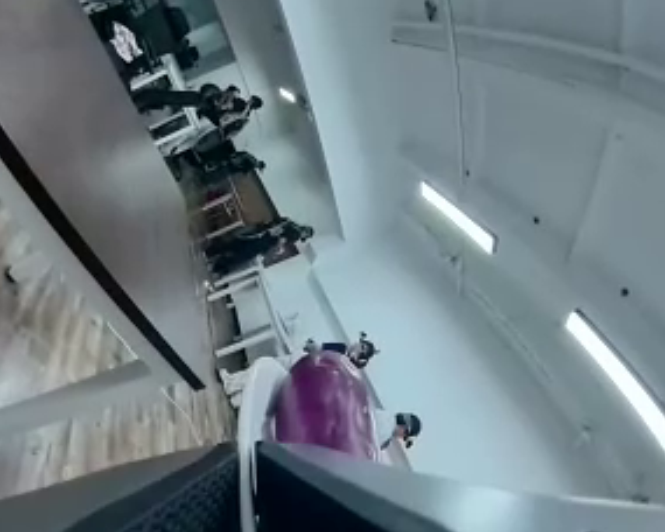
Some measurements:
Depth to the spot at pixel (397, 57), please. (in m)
4.173
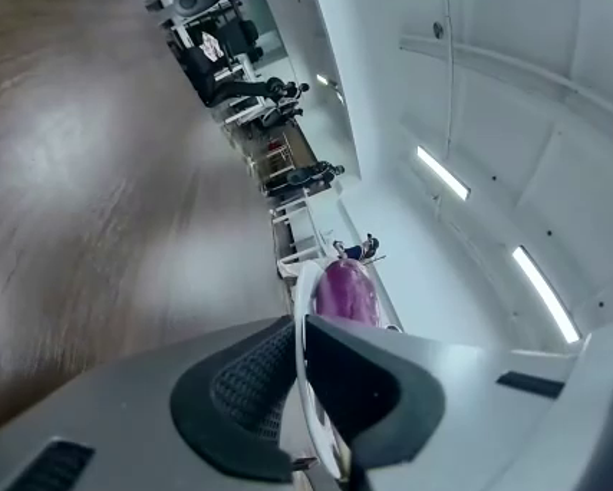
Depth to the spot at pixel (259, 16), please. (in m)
3.643
